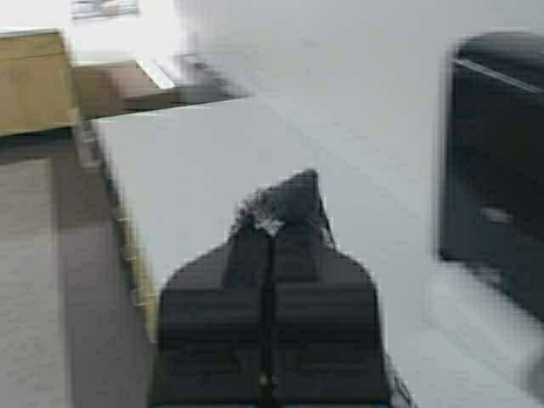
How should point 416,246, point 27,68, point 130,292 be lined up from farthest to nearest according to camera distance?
point 27,68
point 130,292
point 416,246

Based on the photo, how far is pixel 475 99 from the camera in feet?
2.077

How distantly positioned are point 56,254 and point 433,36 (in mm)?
2014

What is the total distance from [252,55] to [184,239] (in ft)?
3.024

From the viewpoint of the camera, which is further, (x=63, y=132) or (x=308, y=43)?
(x=63, y=132)

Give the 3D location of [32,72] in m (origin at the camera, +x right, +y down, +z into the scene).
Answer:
(-1.638, -0.761, 3.437)

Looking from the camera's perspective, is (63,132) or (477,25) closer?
(477,25)

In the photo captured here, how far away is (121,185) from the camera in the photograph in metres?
1.274

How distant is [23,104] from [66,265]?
1673mm

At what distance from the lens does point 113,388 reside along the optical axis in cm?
170.3

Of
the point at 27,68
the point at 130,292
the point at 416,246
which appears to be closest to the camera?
the point at 416,246

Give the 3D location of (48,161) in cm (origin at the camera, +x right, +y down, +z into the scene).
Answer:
(-146.2, -18.6, 327.2)

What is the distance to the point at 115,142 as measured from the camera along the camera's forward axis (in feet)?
5.053

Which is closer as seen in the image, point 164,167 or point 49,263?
point 164,167

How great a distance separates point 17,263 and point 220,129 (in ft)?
4.271

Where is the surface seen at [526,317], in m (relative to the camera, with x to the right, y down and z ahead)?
(0.284, 0.151, 0.659)

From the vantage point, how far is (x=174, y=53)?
2.534 meters

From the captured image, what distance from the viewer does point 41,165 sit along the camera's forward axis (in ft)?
10.609

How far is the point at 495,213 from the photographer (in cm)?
64.5

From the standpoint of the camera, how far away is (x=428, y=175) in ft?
3.331

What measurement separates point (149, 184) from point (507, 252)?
894 millimetres

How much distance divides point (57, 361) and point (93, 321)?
20.4 centimetres

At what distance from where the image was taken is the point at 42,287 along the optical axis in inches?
85.79
